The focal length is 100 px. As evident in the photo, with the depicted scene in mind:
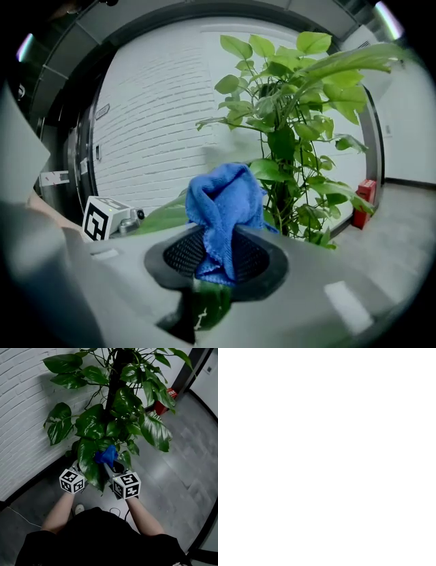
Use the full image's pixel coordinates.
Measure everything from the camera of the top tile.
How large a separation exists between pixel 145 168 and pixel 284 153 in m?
0.853

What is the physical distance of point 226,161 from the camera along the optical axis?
67.7 cm

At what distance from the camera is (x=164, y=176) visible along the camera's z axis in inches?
27.09

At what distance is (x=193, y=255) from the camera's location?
7.9cm

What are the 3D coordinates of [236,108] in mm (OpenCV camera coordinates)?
(89, -332, 464)

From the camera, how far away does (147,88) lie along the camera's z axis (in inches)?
24.65

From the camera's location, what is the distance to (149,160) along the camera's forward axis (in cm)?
67.9

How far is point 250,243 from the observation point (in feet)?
0.229

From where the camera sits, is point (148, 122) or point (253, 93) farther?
point (148, 122)

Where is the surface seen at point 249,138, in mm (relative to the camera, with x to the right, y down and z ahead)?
(204, -242, 663)

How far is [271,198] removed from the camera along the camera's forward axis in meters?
0.342

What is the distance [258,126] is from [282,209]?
0.993 feet

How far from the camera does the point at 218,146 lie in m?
0.670

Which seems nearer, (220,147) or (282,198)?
(282,198)

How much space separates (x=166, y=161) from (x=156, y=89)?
2.077ft

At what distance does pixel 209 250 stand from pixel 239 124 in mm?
602

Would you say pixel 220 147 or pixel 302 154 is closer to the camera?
pixel 302 154
